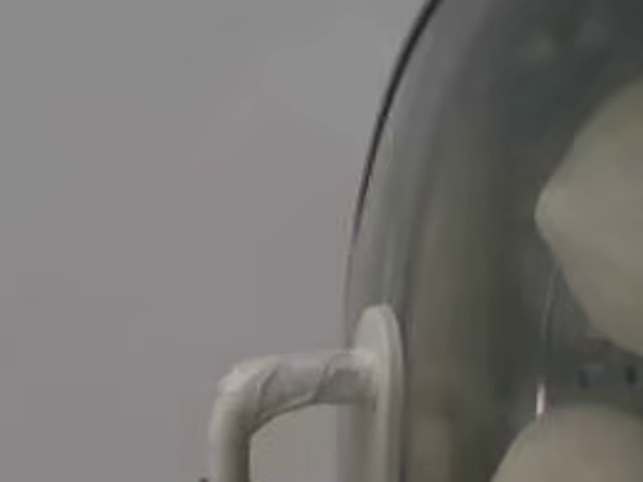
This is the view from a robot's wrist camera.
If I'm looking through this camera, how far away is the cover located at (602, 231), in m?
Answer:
0.241 meters
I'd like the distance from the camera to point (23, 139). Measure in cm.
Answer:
47.9 centimeters
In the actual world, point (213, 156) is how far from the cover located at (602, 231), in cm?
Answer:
31.2 centimeters
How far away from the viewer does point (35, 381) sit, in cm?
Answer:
48.9 centimeters
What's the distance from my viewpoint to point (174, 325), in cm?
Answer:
50.9 centimeters
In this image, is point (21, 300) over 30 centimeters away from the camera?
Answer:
yes
